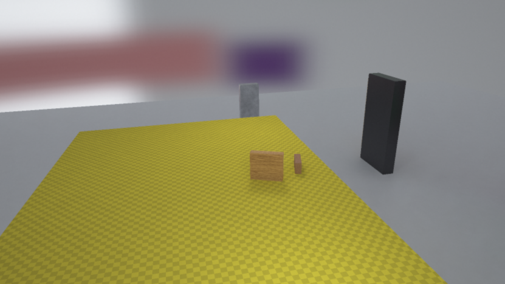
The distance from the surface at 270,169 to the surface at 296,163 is 10.7 cm.
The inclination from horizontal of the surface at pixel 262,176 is 90 deg.
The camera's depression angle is 21 deg.
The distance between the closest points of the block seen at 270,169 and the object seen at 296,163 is 5.5 cm.
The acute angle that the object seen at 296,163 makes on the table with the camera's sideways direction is 86 deg.
